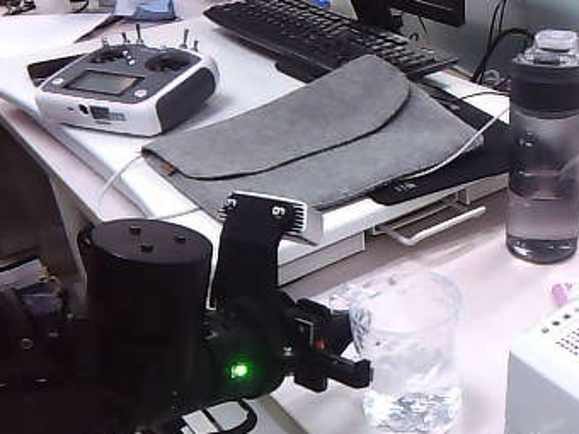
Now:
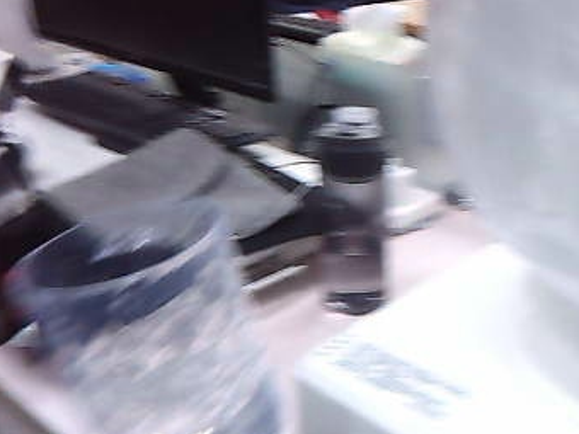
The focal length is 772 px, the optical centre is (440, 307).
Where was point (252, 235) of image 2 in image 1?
[431, 172]
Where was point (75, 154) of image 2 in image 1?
[260, 80]
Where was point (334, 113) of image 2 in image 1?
[532, 37]
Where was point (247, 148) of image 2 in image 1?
[430, 77]
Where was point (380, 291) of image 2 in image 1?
[573, 240]
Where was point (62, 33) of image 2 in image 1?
out of view
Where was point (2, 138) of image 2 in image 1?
[194, 67]
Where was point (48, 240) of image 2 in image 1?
moved
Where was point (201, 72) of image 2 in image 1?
out of view
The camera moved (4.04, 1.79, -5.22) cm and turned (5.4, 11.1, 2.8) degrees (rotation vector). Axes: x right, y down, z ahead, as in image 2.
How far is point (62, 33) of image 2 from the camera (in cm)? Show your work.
In image 1: out of view, so can't triangulate
Depth ≈ 116.7 cm
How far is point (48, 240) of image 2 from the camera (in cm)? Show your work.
In image 1: it moved, so can't triangulate
Depth ≈ 31.8 cm
